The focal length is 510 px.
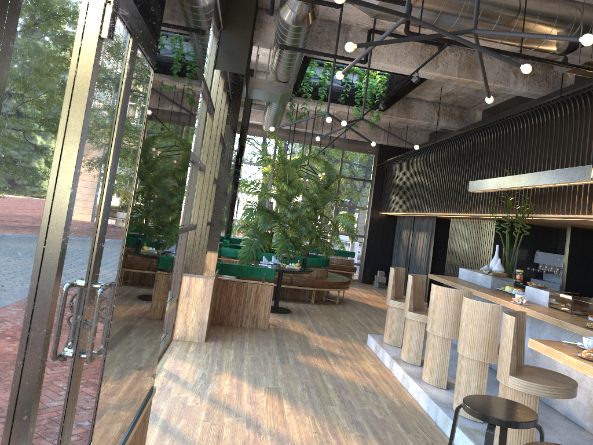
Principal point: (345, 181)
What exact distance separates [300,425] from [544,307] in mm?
2608

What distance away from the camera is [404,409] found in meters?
4.70

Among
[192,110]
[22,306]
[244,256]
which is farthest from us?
[244,256]

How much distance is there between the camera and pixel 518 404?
3019 millimetres

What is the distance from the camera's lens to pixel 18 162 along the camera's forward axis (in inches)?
51.9

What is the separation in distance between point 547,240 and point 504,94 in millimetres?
2848

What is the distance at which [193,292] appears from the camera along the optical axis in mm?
6111

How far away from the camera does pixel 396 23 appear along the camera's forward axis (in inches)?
121

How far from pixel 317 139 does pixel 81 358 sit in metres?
5.35

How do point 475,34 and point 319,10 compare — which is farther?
point 319,10

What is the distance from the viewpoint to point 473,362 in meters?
4.30

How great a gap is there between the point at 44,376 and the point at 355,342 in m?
6.18

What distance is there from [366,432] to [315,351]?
2364 mm

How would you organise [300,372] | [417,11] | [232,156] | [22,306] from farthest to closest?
[232,156]
[300,372]
[417,11]
[22,306]

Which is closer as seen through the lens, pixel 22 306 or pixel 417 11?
pixel 22 306

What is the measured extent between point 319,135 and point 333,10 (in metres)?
7.88

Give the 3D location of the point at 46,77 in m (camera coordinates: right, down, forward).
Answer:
(-0.78, -0.27, 1.34)

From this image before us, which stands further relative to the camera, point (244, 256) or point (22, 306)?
point (244, 256)

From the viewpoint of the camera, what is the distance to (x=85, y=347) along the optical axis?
132 centimetres

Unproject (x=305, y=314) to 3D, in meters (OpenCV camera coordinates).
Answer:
(-0.68, 2.26, 8.75)

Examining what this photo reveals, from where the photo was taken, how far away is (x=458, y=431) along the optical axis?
4.02 m

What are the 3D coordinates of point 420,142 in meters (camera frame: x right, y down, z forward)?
(2.12, -1.08, 14.49)

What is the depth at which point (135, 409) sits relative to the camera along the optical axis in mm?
1908
